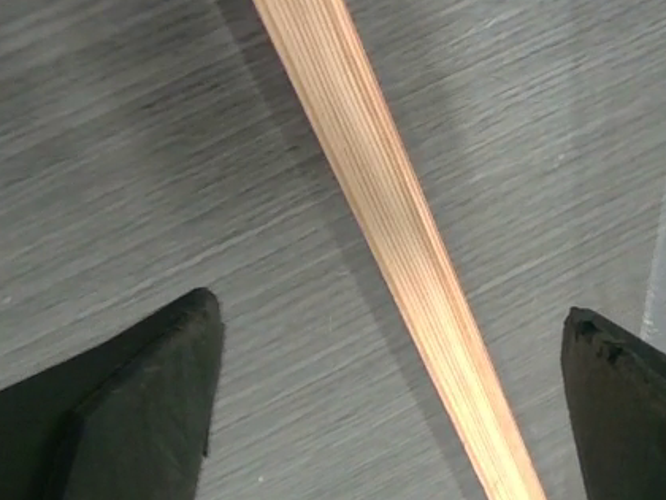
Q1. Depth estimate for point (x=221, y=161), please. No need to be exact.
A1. 7 in

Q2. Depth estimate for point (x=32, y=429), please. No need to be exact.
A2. 3 in

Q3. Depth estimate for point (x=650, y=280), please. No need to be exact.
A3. 9 in

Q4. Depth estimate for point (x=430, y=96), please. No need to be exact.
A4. 7 in

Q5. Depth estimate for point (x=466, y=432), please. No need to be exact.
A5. 8 in

